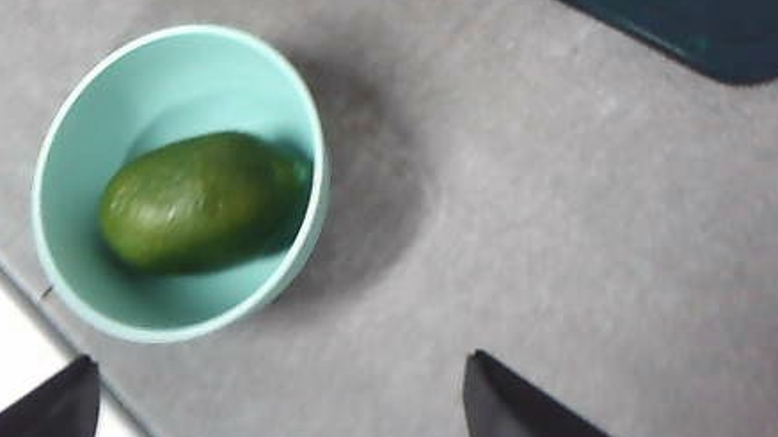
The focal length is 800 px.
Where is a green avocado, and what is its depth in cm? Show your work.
Location: (215, 199)
Edge pixels: (191, 140), (223, 266)
Size in the image = sqrt((223 - 191)**2 + (266 - 140)**2) = 130 px
Physical size ~ 5.0 cm
Depth = focal length * physical size / size in the image = 800 * 5.0 / 130 = 30.8 cm
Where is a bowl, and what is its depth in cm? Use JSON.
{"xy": [196, 79], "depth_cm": 33.2}
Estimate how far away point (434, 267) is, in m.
0.309
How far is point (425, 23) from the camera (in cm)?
33.5
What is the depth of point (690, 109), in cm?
29.1
